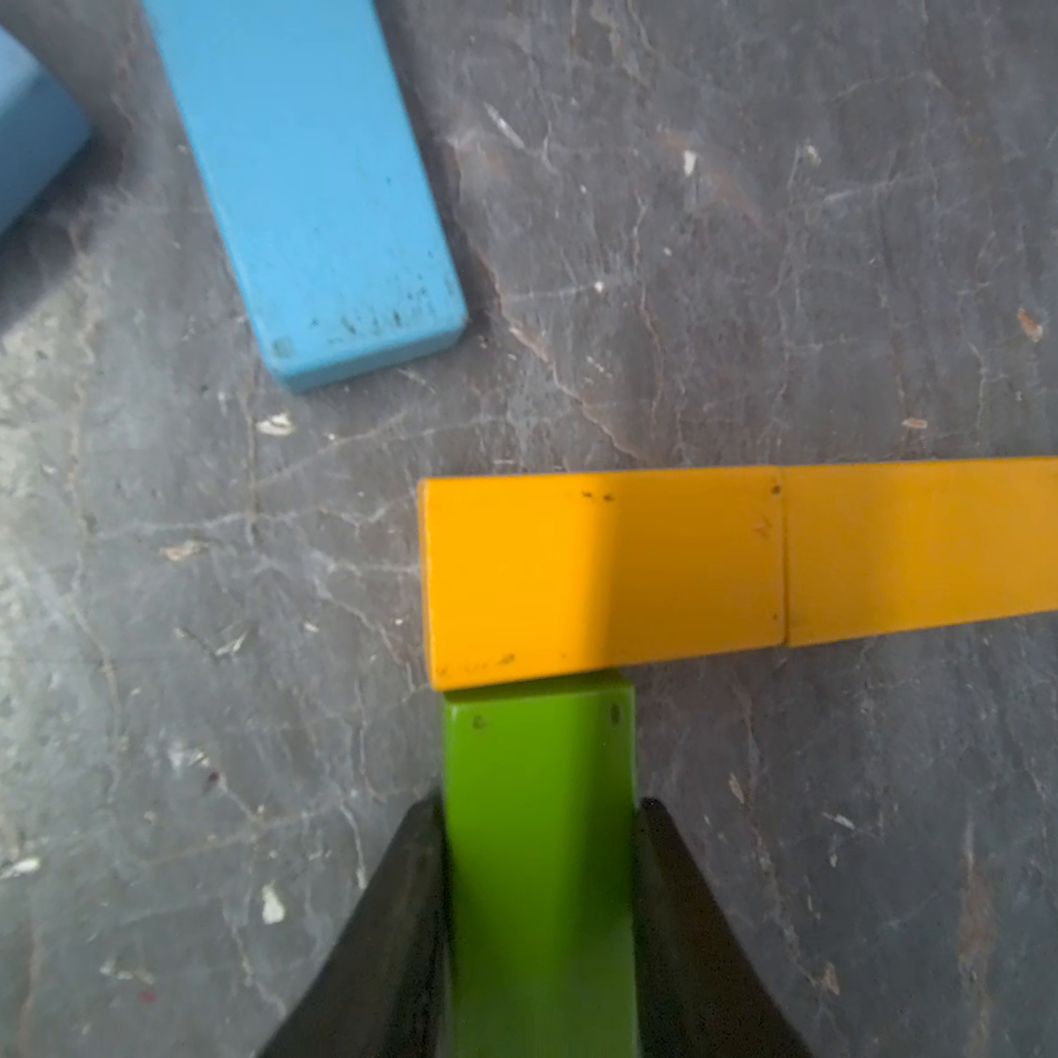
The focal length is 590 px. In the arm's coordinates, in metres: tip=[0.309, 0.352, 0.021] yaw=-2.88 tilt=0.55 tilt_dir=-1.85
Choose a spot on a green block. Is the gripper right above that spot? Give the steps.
Green block: pixel (535, 751)
Going straight down, the gripper lands at: (543, 850)
Error right in the picture ≈ -0.005 m
Error up in the picture ≈ 0.018 m
Picture right, in the arm's axes = (cos(yaw), sin(yaw)) = (cos(-2.88), sin(-2.88)) = (-0.966, -0.259)
Picture up, in the arm's axes = (-sin(yaw), cos(yaw)) = (0.259, -0.966)
Move = error right × picture right + error up × picture up = -0.005 × (-0.966, -0.259) + 0.018 × (0.259, -0.966) = (0.009, -0.016) m
Target = tip + move = (0.309, 0.352) + (0.009, -0.016) = (0.318, 0.336) m
Length of the move = √(0.009² + (-0.016)²) = 0.018 m
Lined up (within 0.02 m)? 0.018 < 0.02, so yes
